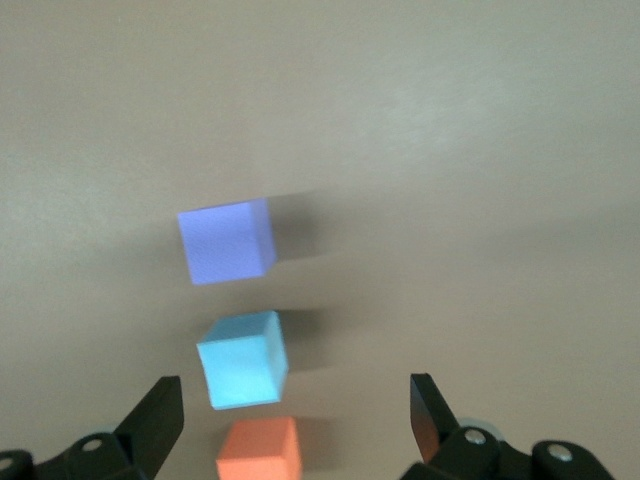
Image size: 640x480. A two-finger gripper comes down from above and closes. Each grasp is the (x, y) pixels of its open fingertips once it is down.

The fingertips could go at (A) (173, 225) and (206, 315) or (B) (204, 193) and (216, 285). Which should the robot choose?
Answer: B

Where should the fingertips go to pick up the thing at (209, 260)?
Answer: [[224, 187], [234, 284]]

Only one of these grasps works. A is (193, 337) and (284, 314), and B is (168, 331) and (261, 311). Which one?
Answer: A

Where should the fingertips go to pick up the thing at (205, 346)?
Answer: [[197, 351], [291, 346]]

